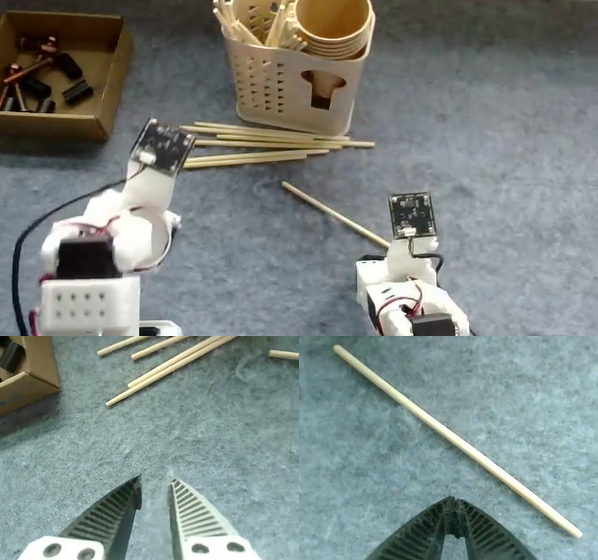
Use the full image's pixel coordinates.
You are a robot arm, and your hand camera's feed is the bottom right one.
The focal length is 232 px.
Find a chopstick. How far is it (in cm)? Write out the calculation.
Position in the image: (454, 439)
Edge pixels: (334, 346), (581, 536)
Size in pixels = √((581 − 334)² + (536 − 346)²) = 312 px
Real size ≈ 19.7 cm
Depth = focal length × real size ÷ size in pixels = 232 × 19.7 ÷ 312 = 14.6 cm
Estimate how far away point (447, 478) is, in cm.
14.2
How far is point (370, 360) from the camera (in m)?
0.158
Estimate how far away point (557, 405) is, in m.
0.146
